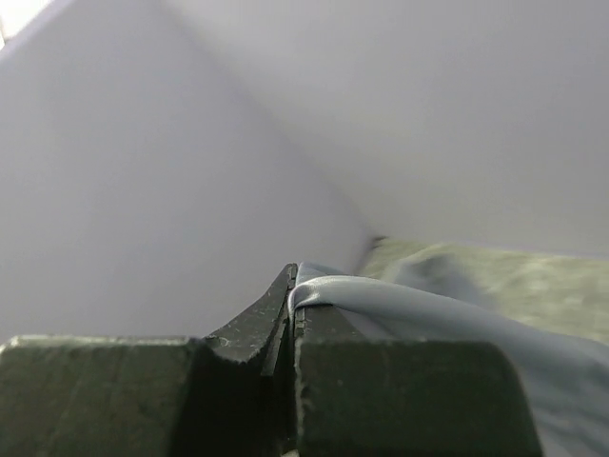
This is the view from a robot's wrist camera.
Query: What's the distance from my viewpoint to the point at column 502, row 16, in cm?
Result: 41.7
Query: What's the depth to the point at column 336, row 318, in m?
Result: 0.090
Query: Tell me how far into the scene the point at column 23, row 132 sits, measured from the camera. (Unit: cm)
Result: 63.9
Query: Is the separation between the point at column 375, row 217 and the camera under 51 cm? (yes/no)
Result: No.
